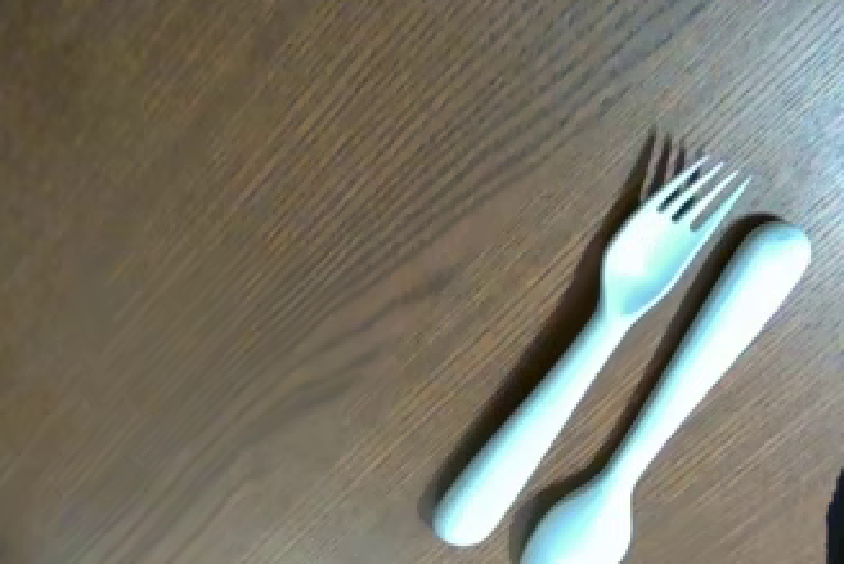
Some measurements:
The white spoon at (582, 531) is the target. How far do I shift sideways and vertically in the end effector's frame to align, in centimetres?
6.9 centimetres right, 15.0 centimetres down.
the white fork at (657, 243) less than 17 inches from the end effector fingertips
Yep.
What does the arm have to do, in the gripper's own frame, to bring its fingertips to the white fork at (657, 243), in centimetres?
8.2 centimetres right, 4.2 centimetres down, 15.7 centimetres forward.
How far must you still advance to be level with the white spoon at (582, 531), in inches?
5.8 inches.
